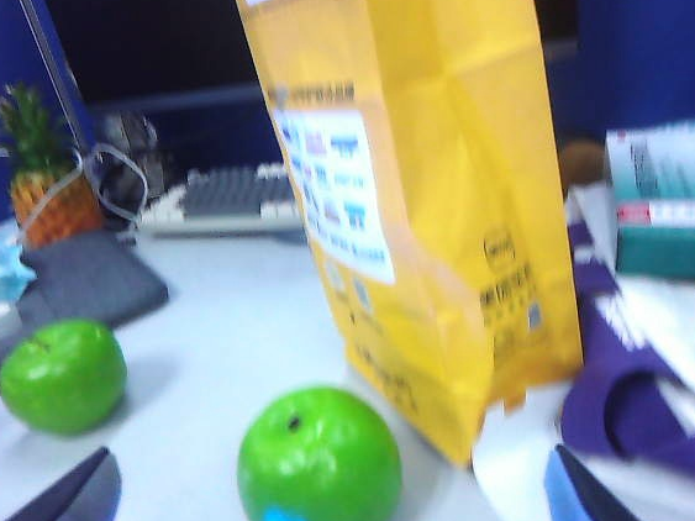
Where's the yellow paper bag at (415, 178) relative to the claw, left or right? Answer: right
Estimate the left/right move needed to align the gripper with the teal box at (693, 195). (in m) Answer: right 0.200
Which way is the green apple at (61, 374) from the gripper, left or right? Answer: left
how far do the fingers have to go forward to get to the blue-patched apple at (319, 462)
(in m) Digits only. Answer: 0.103
Relative to the gripper's current aim, how far over and up or down is the blue-patched apple at (319, 462)? (in m) Answer: left 0.023 and down 0.141
The yellow paper bag — how far ahead of the fingertips along the approach axis? (in m) Digits only. Answer: 0.170
